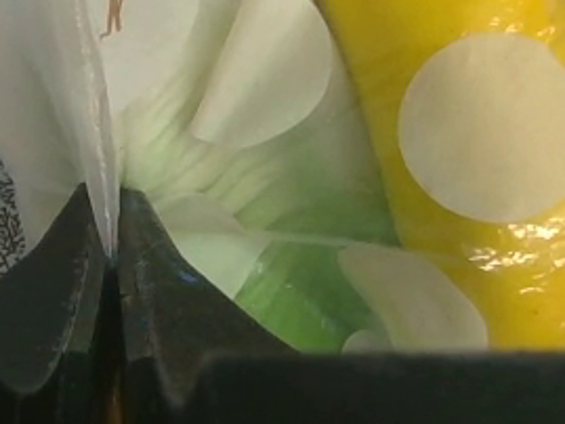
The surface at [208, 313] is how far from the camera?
Around 8.9cm.
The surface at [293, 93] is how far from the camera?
Around 13.7cm.
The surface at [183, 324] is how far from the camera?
Around 8.6cm.
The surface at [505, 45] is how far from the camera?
Around 12.8cm.
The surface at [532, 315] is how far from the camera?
Around 13.7cm.
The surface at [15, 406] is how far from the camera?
Around 4.3cm.
